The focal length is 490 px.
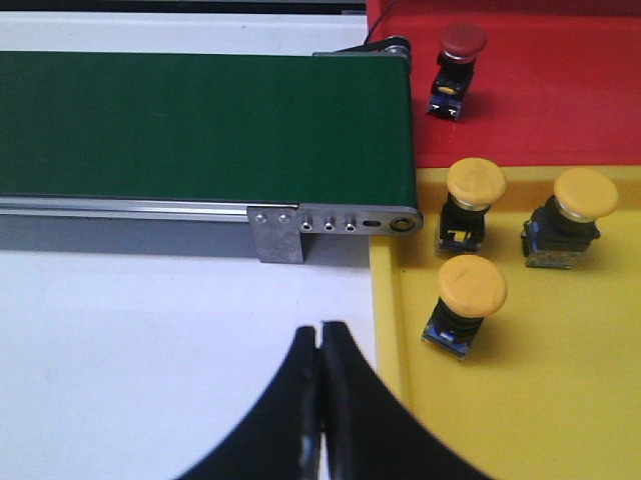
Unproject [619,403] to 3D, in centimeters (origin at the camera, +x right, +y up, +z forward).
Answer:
(18.5, -10.8, 30.5)

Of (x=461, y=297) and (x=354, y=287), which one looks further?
(x=354, y=287)

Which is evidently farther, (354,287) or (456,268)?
(354,287)

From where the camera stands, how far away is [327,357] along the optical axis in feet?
0.311

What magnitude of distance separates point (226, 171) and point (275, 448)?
280 millimetres

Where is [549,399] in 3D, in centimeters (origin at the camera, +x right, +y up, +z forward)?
(14.4, -10.6, 30.8)

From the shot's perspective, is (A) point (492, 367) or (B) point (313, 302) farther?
(B) point (313, 302)

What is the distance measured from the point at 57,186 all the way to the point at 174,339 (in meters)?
0.129

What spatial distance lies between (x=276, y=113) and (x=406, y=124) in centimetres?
9.4

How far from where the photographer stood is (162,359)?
0.335m

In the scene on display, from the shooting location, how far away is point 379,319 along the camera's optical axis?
31.0cm

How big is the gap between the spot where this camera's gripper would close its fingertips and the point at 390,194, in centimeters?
21.3

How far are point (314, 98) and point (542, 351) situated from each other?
237 millimetres

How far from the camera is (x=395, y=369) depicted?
0.958ft

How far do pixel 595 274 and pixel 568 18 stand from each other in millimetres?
310

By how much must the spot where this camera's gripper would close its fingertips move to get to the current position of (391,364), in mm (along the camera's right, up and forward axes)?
(41, -49, 178)

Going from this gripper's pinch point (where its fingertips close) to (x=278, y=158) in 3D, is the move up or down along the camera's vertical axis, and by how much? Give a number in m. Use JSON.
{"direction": "up", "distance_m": 0.080}

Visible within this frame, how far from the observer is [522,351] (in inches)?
12.85

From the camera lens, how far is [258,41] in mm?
530

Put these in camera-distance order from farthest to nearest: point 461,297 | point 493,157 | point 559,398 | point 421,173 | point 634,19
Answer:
point 634,19 → point 493,157 → point 421,173 → point 559,398 → point 461,297

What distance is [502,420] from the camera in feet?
0.995

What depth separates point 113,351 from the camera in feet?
1.115

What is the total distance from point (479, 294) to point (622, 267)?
0.161 m

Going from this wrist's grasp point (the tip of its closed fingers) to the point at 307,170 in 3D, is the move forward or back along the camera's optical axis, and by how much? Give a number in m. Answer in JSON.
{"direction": "forward", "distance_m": 0.215}

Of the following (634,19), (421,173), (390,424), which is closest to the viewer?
(390,424)

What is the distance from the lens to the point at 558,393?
12.21 inches

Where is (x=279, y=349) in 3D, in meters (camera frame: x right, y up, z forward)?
(-0.026, -0.082, 0.336)
